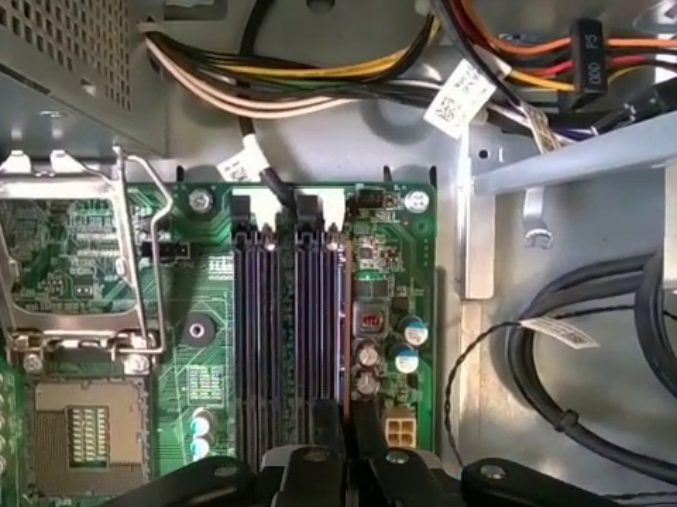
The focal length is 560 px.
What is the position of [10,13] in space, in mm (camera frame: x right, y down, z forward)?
(-54, -39, 88)

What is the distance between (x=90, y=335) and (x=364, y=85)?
12.3 cm

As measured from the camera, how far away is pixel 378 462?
116 mm

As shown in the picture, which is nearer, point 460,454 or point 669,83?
point 669,83

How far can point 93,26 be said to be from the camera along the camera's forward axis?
126 mm

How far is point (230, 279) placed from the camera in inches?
7.32

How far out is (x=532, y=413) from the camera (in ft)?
0.686

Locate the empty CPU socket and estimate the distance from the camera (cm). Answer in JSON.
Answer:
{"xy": [72, 435], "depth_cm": 18.4}

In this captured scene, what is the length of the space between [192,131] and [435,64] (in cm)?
8.7

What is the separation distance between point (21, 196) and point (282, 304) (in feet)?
0.282

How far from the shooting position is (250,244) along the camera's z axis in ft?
0.587

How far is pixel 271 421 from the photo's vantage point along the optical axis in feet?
0.601

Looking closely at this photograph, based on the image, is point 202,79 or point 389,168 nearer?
point 202,79

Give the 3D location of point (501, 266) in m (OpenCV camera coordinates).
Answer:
(0.059, 0.005, 0.206)

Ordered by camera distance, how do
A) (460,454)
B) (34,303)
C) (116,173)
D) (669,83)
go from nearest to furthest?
1. (669,83)
2. (116,173)
3. (34,303)
4. (460,454)

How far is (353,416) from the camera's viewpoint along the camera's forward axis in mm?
154

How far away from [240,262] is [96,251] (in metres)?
0.049

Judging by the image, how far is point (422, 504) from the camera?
94mm
